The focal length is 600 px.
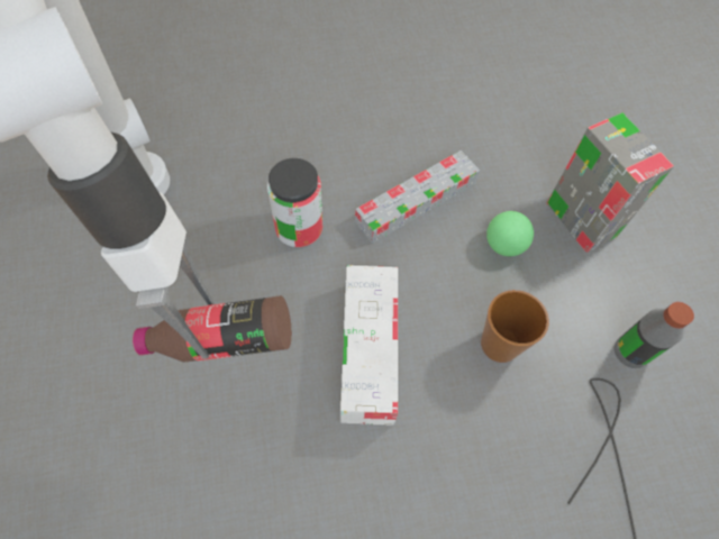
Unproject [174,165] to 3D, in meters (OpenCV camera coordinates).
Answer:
(-0.305, -0.172, 0.973)

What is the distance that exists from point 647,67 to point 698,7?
21.1cm

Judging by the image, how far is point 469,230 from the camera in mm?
931

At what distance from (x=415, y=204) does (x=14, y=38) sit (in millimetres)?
627

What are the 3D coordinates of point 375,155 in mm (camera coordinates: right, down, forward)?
(27, -190, 994)

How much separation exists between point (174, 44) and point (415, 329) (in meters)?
0.71

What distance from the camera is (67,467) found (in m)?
0.75

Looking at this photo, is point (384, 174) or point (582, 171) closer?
point (582, 171)

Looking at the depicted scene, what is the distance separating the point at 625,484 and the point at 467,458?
196 mm

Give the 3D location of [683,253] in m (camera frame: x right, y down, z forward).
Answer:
(0.492, -0.025, 0.923)

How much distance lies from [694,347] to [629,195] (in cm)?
24.7

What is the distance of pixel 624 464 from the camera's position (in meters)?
0.78

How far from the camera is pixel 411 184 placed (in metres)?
0.92

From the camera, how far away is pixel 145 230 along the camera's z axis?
466mm

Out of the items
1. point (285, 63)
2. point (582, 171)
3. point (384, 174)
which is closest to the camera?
point (582, 171)

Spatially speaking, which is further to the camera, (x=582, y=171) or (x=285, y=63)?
(x=285, y=63)

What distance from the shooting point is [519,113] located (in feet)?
3.42

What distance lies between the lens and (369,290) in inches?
31.81

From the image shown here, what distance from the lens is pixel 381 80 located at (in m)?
1.07

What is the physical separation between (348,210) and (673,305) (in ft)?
1.54

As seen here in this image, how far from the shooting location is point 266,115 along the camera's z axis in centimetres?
102.8

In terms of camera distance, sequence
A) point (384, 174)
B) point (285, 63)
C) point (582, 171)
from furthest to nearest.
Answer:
point (285, 63)
point (384, 174)
point (582, 171)
